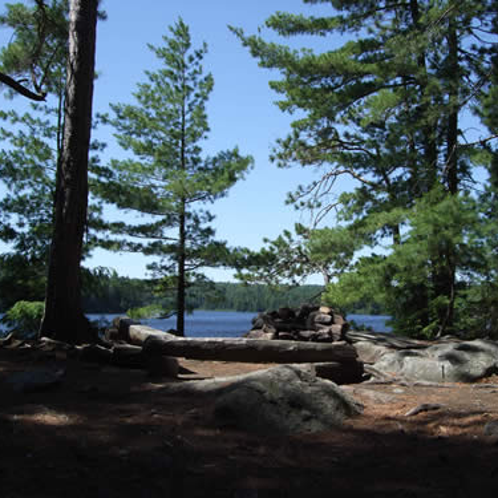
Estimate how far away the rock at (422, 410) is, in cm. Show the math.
Edges: (405, 414), (441, 405)
Actual size ≈ 35.0 cm
Size in the image = √((441 − 405)² + (414 − 405)²) = 37 px
Focal length ≈ 470 px
Distance from the camera = focal length × actual size ÷ size in the image = 470 × 35.0 ÷ 37 = 444.6 cm
